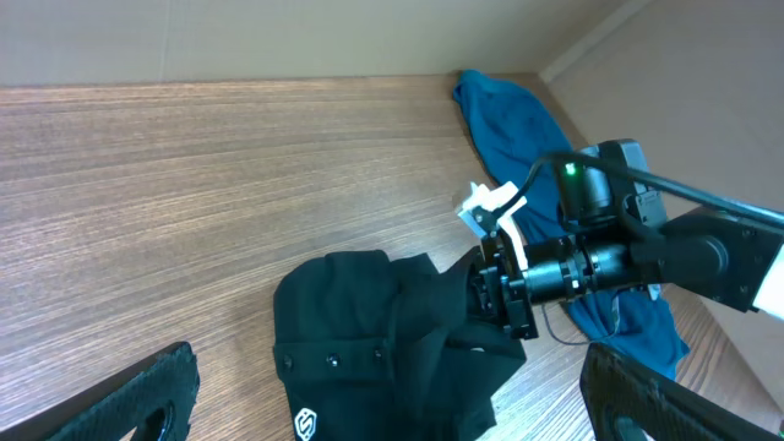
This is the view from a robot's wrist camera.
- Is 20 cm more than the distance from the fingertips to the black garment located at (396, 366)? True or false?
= False
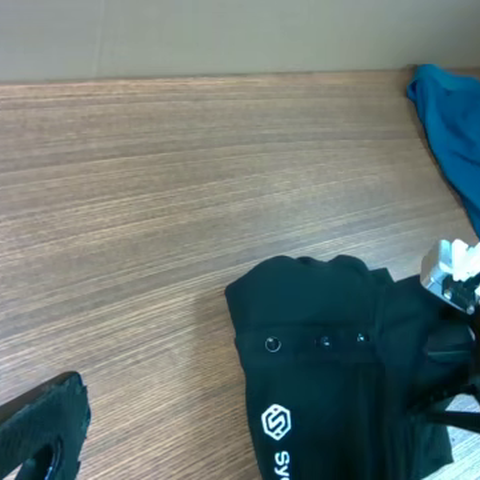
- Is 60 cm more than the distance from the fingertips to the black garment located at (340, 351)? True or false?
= True
